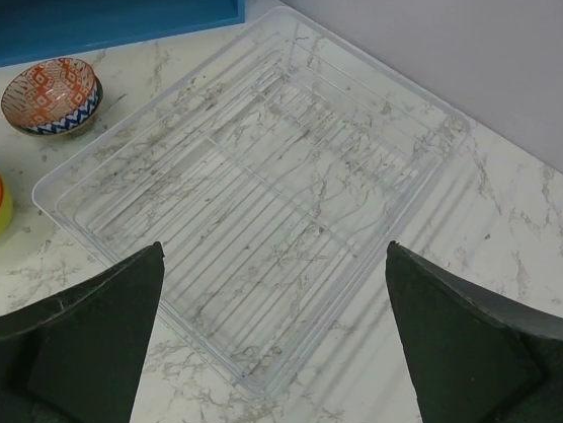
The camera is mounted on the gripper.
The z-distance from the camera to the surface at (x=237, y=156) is 557mm.
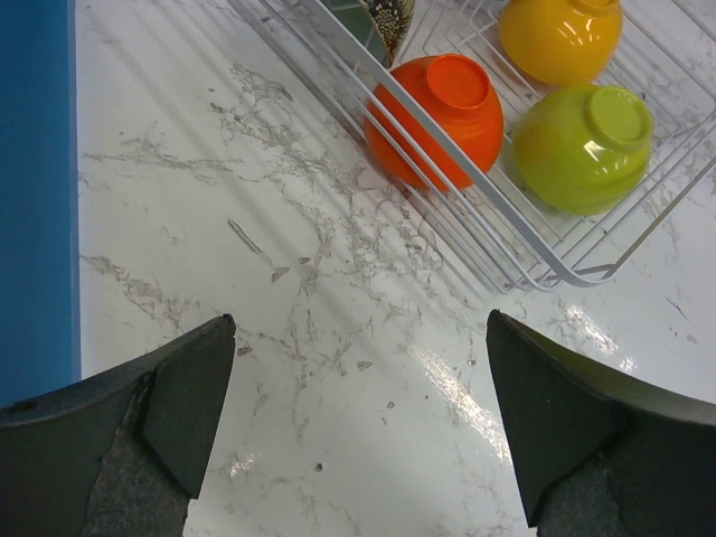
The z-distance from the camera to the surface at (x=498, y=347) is 136mm.
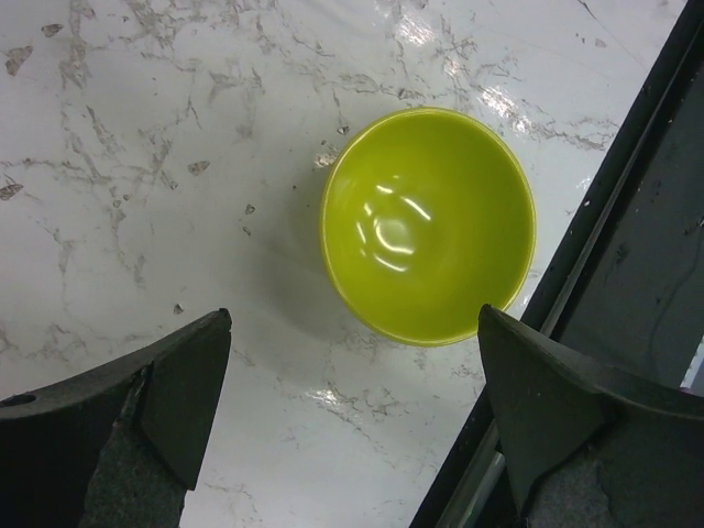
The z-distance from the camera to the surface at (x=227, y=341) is 146mm.
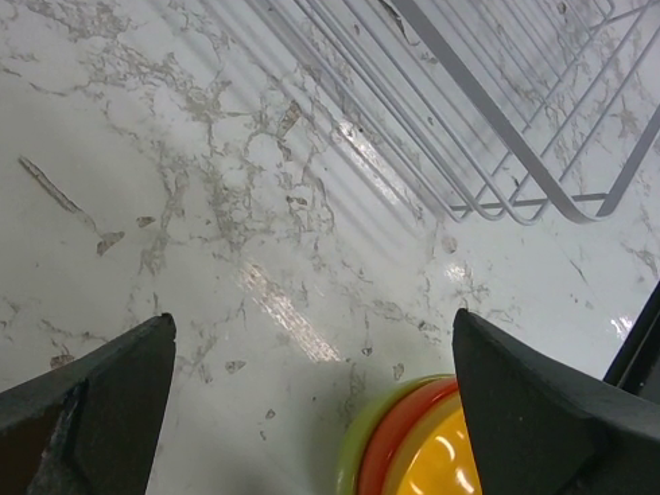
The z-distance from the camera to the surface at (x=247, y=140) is 305mm.
